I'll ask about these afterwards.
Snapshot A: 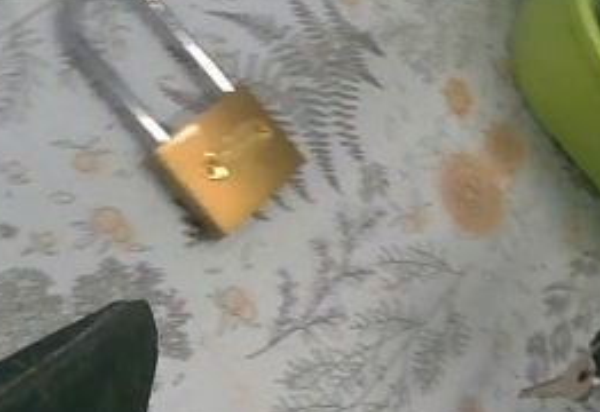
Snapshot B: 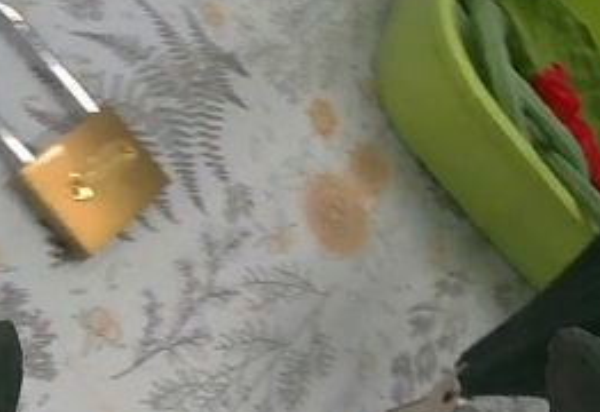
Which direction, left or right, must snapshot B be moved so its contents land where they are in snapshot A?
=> Right
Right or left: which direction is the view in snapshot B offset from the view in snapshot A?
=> Right
